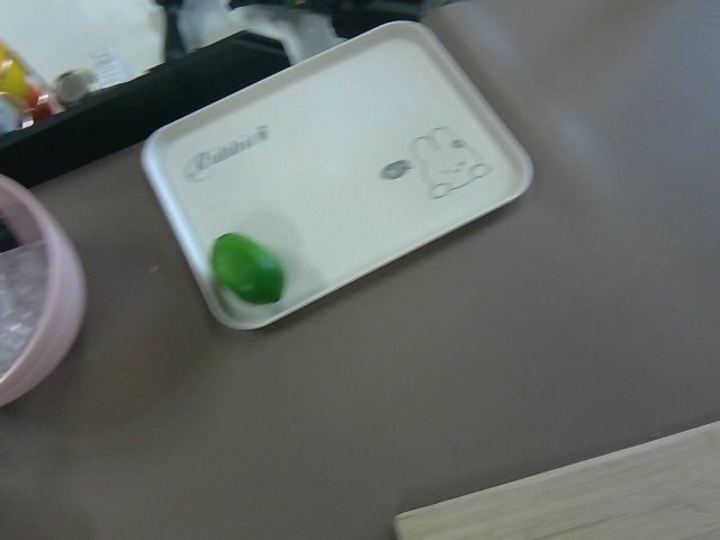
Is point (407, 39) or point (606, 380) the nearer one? point (606, 380)
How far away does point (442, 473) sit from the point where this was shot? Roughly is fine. 39 centimeters
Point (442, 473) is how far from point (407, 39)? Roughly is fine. 40 centimeters
